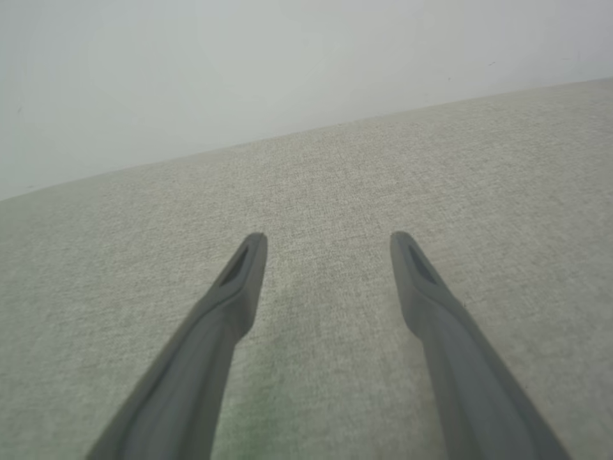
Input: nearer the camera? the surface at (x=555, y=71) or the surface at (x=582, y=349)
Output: the surface at (x=582, y=349)
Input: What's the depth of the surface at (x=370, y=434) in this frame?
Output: about 9.2 cm
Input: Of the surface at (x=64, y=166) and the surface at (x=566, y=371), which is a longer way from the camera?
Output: the surface at (x=64, y=166)
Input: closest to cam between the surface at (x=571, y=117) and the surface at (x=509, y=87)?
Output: the surface at (x=571, y=117)
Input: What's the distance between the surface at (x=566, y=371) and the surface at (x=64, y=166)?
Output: about 44.8 cm
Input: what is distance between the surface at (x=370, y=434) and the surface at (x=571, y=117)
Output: about 26.3 cm
